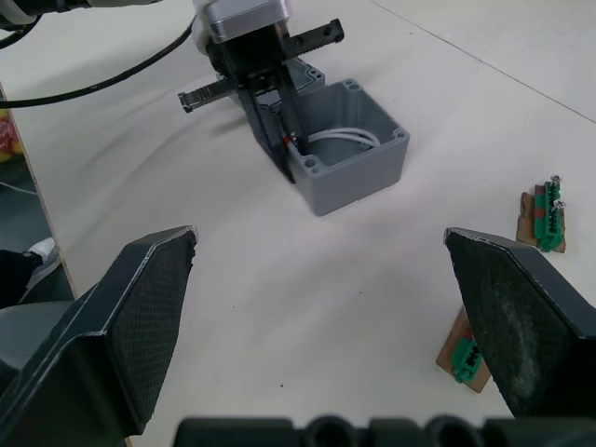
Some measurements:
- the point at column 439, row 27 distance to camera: 36.6 centimetres.
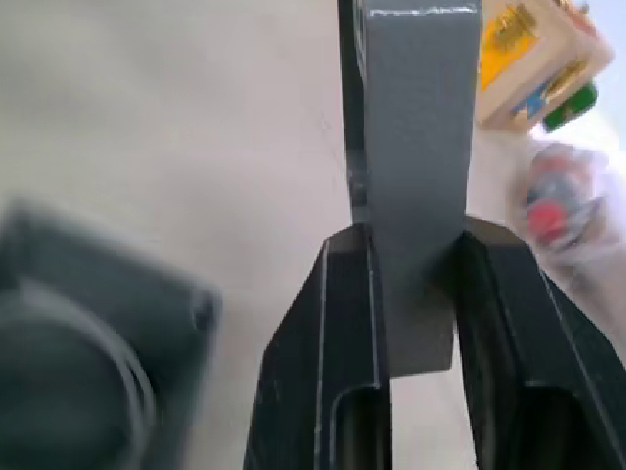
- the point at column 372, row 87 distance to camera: 7.6 centimetres.
